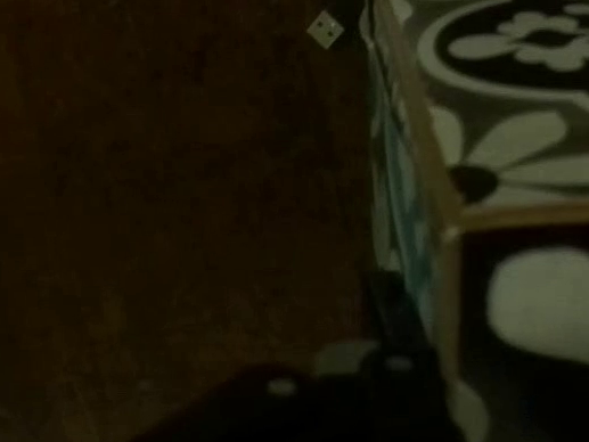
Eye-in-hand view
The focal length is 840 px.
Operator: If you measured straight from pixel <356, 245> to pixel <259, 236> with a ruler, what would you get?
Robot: 1.9 inches.
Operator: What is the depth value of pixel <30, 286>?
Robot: 17.5 inches.
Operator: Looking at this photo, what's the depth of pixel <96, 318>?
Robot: 17.6 inches.
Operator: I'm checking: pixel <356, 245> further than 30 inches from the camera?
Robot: No.
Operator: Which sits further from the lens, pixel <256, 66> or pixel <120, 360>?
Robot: Pixel <120, 360>.
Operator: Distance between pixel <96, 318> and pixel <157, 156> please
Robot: 4.1 inches.
